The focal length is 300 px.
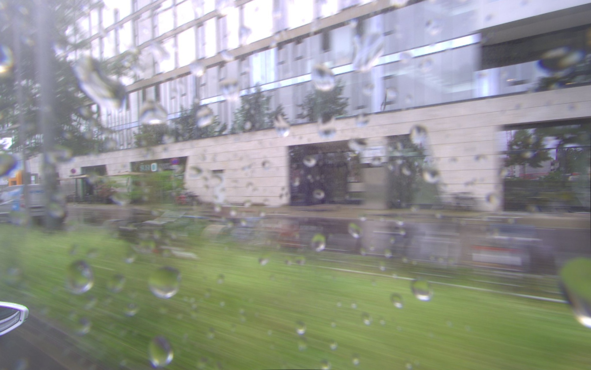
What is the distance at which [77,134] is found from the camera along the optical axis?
1366 centimetres

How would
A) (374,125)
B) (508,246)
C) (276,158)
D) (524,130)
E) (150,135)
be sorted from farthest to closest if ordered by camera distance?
(276,158) → (374,125) → (524,130) → (150,135) → (508,246)

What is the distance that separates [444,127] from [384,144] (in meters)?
2.77

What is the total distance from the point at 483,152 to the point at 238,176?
14.6m

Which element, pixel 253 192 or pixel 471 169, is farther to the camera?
pixel 253 192

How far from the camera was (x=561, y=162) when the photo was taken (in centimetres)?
1534

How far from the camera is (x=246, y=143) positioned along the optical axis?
20753 millimetres

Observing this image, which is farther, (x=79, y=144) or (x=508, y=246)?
(x=79, y=144)

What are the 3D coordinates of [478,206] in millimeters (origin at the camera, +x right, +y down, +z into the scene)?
(8179, 669, 13537)

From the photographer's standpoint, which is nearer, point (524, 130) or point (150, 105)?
point (150, 105)

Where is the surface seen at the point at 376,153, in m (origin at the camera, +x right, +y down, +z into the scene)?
(4.07, -1.80, 15.24)

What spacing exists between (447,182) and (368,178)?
3607mm

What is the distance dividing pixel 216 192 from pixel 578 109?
67.0 feet

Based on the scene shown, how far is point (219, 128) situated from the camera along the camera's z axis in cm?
2532

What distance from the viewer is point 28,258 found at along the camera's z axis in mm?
5042

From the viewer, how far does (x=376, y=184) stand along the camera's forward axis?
50.0 ft

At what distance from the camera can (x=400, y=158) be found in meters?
15.8

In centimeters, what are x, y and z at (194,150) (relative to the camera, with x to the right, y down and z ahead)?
(-792, -304, 2360)

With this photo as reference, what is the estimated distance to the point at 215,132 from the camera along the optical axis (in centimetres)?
2495

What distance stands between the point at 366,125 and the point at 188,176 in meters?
14.8

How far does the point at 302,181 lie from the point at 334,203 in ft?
9.21

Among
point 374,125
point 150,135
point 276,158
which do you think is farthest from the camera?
point 276,158

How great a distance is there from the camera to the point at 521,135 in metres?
14.1
